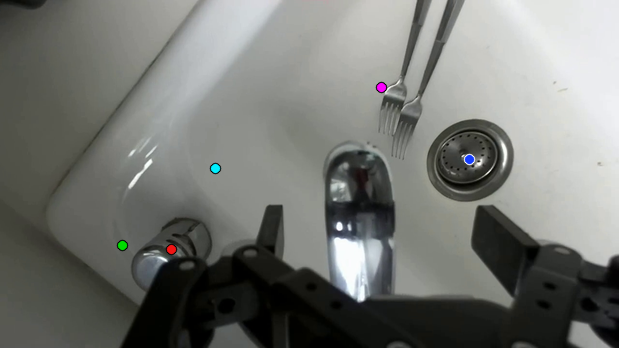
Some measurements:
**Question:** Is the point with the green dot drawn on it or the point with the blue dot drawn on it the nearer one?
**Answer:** The point with the green dot drawn on it

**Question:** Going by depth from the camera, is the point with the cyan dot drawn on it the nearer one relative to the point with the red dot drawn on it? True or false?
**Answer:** False

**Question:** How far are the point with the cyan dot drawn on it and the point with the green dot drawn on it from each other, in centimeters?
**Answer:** 10.4 cm

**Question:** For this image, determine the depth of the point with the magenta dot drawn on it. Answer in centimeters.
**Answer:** 45.5 cm

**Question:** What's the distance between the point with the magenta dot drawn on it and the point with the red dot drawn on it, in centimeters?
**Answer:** 32.1 cm

